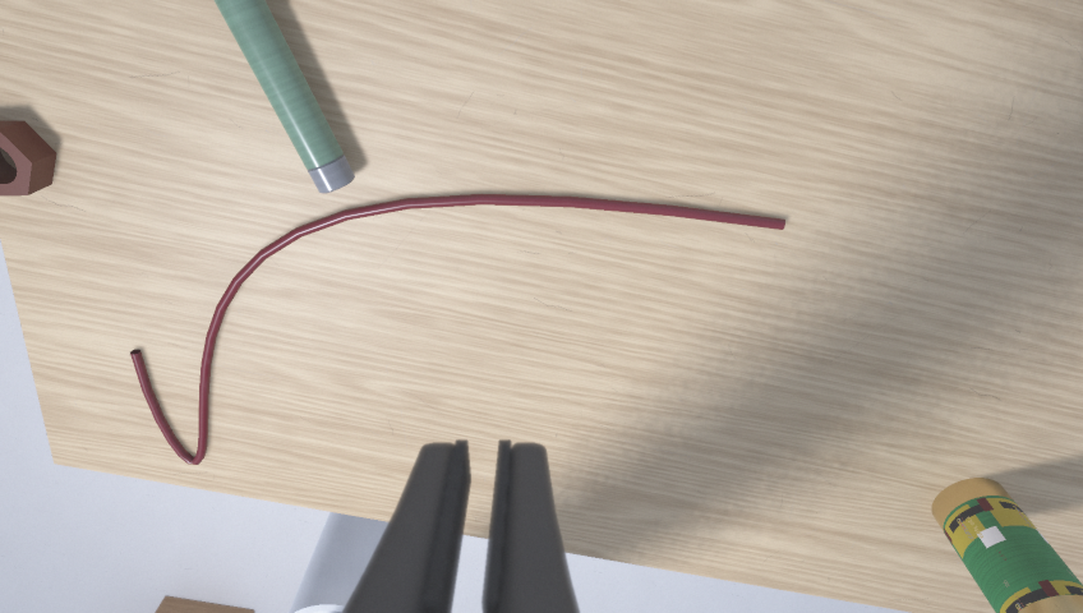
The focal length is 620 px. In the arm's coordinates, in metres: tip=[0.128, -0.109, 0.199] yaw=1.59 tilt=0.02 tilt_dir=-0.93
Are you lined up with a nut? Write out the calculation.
Nut: at (27, 160)
Spot straight below the gripper: (538, 109)
Error right in the image ≈ -0.241 m
Error up in the image ≈ -0.017 m
Image right, in the arm's axes = (cos(yaw), sin(yaw)) = (cos(1.59), sin(1.59)) = (-0.019, 1.000)
Image up, in the arm's axes = (-sin(yaw), cos(yaw)) = (-1.000, -0.019)
Move = error right · image right + error up · image up = -0.241 · (-0.019, 1.000) + (-0.017) · (-1.000, -0.019) = (0.022, -0.241) m
Target = tip + move = (0.128, -0.109) + (0.022, -0.241) = (0.150, -0.350) m
Length of the move = √(0.022² + (-0.241)²) = 0.242 m
Lined up (within 0.02 m)? 0.242 ≥ 0.02, so no
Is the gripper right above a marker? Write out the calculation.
Marker: at (287, 91)
Spot straight below the gripper: (538, 109)
Error right in the image ≈ -0.110 m
Error up in the image ≈ 0.013 m
Image right, in the arm's axes = (cos(yaw), sin(yaw)) = (cos(1.59), sin(1.59)) = (-0.019, 1.000)
Image up, in the arm's axes = (-sin(yaw), cos(yaw)) = (-1.000, -0.019)
Move = error right · image right + error up · image up = -0.110 · (-0.019, 1.000) + 0.013 · (-1.000, -0.019) = (-0.011, -0.110) m
Target = tip + move = (0.128, -0.109) + (-0.011, -0.110) = (0.117, -0.219) m
Length of the move = √((-0.011)² + (-0.110)²) = 0.111 m
Lined up (within 0.02 m)? 0.111 ≥ 0.02, so no
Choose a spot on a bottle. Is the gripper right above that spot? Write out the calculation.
Bottle: at (1005, 551)
Spot straight below the gripper: (538, 109)
Error right in the image ≈ 0.264 m
Error up in the image ≈ -0.237 m
Image right, in the arm's axes = (cos(yaw), sin(yaw)) = (cos(1.59), sin(1.59)) = (-0.019, 1.000)
Image up, in the arm's axes = (-sin(yaw), cos(yaw)) = (-1.000, -0.019)
Move = error right · image right + error up · image up = 0.264 · (-0.019, 1.000) + (-0.237) · (-1.000, -0.019) = (0.232, 0.269) m
Target = tip + move = (0.128, -0.109) + (0.232, 0.269) = (0.360, 0.160) m
Length of the move = √(0.232² + 0.269²) = 0.355 m
Lined up (within 0.02 m)? 0.355 ≥ 0.02, so no
